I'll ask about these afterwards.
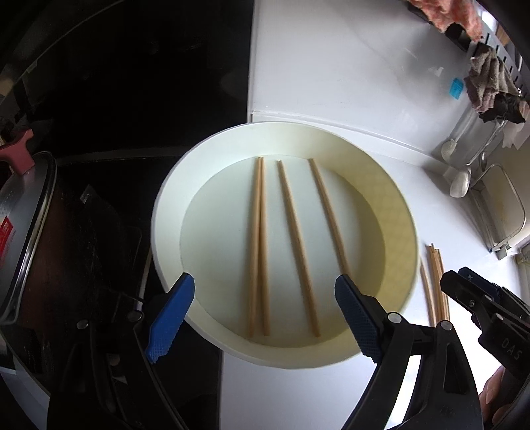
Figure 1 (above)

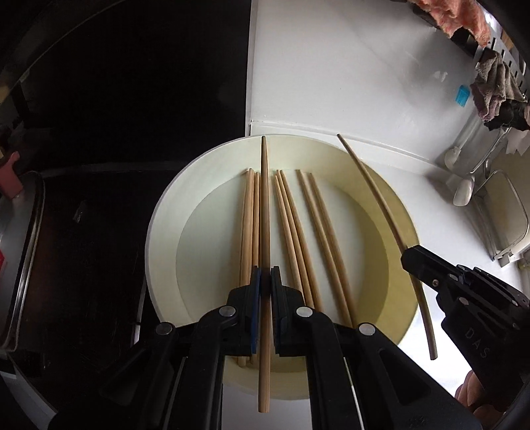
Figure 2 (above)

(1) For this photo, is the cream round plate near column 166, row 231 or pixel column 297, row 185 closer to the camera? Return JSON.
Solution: {"answer": "cream round plate near column 166, row 231"}
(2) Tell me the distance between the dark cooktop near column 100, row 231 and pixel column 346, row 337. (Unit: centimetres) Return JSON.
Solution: {"answer_cm": 34.8}
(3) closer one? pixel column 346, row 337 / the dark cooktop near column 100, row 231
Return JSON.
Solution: {"answer": "pixel column 346, row 337"}
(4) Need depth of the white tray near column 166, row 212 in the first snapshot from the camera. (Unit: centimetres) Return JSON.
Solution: {"answer_cm": 18.8}
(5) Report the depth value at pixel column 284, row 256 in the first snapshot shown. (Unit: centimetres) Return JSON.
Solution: {"answer_cm": 22.3}
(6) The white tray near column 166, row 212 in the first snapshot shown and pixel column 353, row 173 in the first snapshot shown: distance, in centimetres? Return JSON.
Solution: {"answer_cm": 25.4}
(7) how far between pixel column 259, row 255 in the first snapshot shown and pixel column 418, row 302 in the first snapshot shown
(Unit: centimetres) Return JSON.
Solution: {"answer_cm": 25.4}
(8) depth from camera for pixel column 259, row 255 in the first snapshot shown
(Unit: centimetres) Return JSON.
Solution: {"answer_cm": 22.0}
